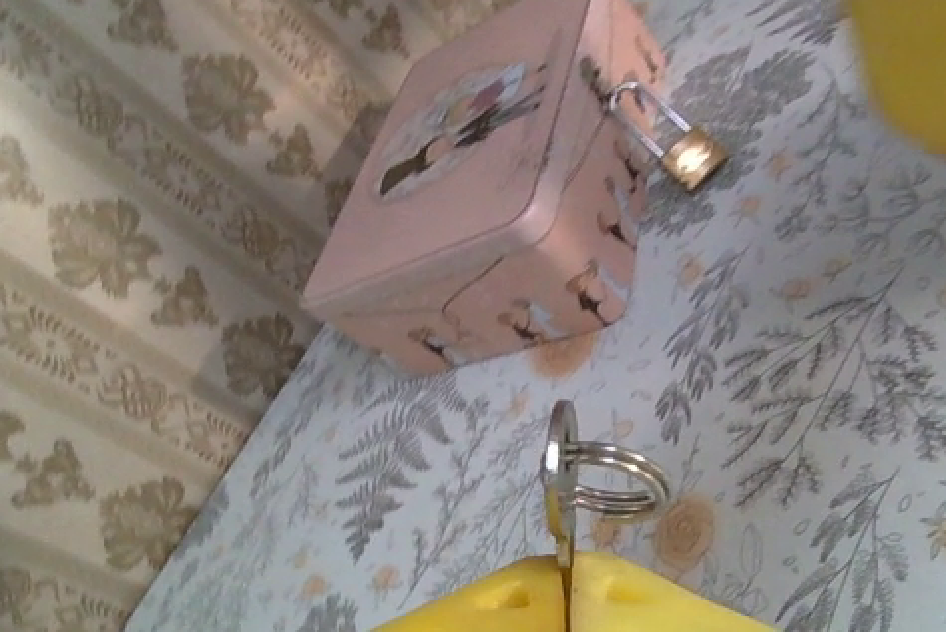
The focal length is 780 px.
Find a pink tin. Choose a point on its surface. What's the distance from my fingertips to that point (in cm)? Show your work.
Where the fingertips would meet: pixel (571, 598), depth: about 9.4 cm
Pink tin: pixel (492, 194), depth: about 38.8 cm
Forward = object depth - fingertip depth = 38.8 - 9.4 = 29.4 cm
Right of the fingertips: about -3.4 cm
Down from the fingertips: about -9.4 cm
Straight-line distance = sqrt(forward^2 + right^2 + down^2) = sqrt(29.4^2 + (-3.4)^2 + (-9.4)^2) = 31.1 cm
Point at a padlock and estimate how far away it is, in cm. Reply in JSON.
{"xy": [690, 156], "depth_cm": 42.5}
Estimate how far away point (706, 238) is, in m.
0.405
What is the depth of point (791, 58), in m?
0.455
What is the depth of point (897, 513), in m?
0.263
